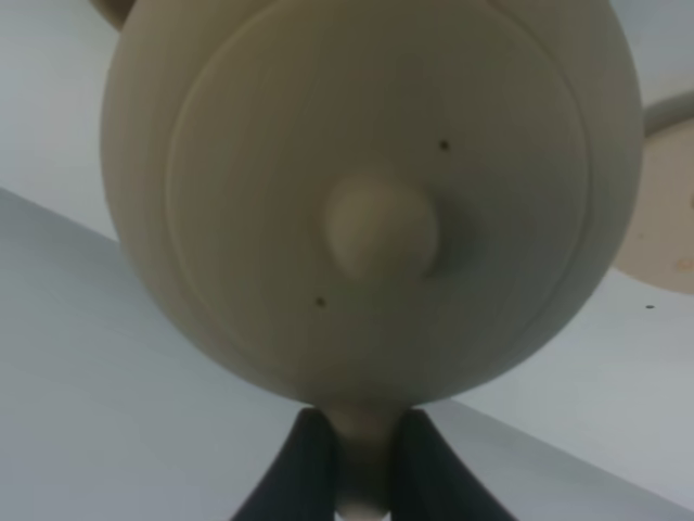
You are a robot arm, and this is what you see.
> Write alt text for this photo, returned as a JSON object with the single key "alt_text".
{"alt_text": "Close view from above of a round beige vessel with a knobbed lid, with dark gripper fingers at the bottom edge and a pale surface beneath."}
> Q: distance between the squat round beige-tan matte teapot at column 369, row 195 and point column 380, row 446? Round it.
Approx. 4 cm
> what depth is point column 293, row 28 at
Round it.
Approx. 8 cm
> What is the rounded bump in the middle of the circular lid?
The lid's knob
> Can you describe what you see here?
I see a round, matte beige teapot-like vessel from above, with my dark gripper fingers on either side of a beige part at its edge and a pale surface below.
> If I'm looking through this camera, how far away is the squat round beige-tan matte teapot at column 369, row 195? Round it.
Approx. 9 cm
